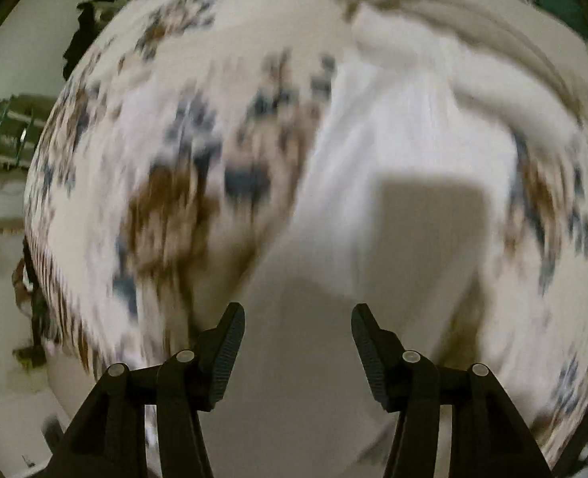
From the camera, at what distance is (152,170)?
11.3 cm

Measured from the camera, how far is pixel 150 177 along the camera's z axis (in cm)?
11.3

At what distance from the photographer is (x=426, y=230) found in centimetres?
9.5

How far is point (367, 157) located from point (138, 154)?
122 mm

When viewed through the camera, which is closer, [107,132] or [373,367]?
[373,367]

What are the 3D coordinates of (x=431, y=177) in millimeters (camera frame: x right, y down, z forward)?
(61, -28, 95)

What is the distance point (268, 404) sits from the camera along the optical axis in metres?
0.10

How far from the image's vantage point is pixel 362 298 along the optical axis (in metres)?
0.10

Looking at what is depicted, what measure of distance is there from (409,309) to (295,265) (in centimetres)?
5.4

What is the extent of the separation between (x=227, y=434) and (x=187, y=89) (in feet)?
0.65

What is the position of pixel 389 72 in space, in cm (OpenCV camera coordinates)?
(4.7, -8.2, 9.3)

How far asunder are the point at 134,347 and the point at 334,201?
14.1 cm

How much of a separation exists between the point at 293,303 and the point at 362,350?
0.04 meters

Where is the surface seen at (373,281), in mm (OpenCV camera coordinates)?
(34, 18, 100)

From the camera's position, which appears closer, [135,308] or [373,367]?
[373,367]

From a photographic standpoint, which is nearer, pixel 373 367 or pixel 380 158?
pixel 373 367

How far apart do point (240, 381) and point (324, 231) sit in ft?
0.27

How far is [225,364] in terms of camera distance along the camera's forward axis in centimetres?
7.9

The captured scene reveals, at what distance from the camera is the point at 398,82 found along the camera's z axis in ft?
0.31

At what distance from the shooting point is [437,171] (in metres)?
0.09

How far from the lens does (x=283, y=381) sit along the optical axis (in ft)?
0.34
